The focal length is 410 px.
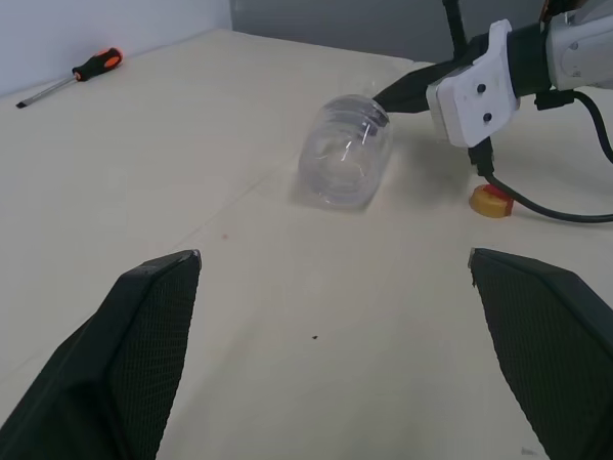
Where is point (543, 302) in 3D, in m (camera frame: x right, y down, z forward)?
(0.044, 0.013, 0.074)

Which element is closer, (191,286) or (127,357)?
(127,357)

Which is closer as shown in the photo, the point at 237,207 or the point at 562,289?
the point at 562,289

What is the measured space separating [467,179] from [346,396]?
0.226 meters

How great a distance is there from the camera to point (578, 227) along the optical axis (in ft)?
0.953

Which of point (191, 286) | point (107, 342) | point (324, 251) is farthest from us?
point (324, 251)

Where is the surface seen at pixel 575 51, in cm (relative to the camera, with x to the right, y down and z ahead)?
(17.1, -11.3, 25.2)

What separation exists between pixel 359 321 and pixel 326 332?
0.068 ft

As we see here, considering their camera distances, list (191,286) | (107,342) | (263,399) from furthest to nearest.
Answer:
1. (263,399)
2. (191,286)
3. (107,342)

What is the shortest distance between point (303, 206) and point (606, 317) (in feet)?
0.859

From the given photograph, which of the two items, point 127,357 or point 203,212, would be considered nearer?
point 127,357

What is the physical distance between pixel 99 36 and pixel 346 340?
0.591m

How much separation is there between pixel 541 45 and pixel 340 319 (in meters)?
0.222

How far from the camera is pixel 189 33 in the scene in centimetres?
72.6

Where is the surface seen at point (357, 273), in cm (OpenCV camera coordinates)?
(3.3, 2.8, 26.4)

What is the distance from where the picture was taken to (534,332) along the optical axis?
0.250ft

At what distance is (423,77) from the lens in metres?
0.302

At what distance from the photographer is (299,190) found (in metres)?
0.338

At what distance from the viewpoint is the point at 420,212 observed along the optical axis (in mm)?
311

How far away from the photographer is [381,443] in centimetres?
17.9

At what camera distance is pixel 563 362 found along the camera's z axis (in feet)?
0.225

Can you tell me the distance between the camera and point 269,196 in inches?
13.08

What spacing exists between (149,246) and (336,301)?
0.139m
